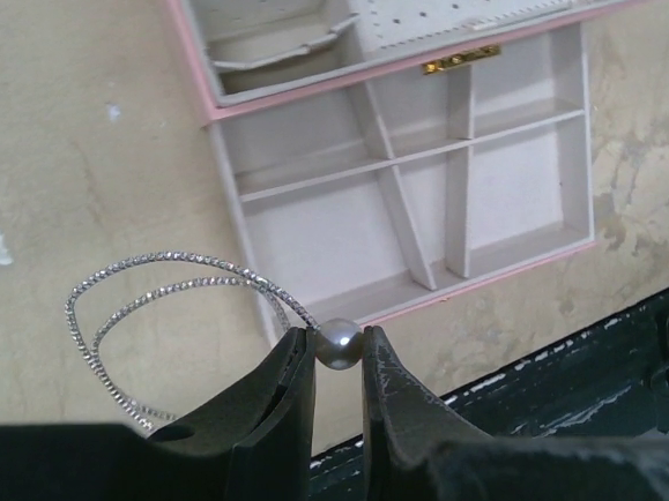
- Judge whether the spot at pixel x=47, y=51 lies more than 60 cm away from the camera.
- No.
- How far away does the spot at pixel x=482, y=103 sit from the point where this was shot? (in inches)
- The spot at pixel x=482, y=103 sits about 11.6 in away.
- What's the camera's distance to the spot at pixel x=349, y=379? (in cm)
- Looks like 31.0 cm.
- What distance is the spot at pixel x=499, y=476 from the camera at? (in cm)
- It's about 3.0 cm away.
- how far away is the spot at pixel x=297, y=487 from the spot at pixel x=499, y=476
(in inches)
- Roughly 2.8 in in a straight line.
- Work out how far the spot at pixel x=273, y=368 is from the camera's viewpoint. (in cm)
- Its depth is about 10.4 cm.
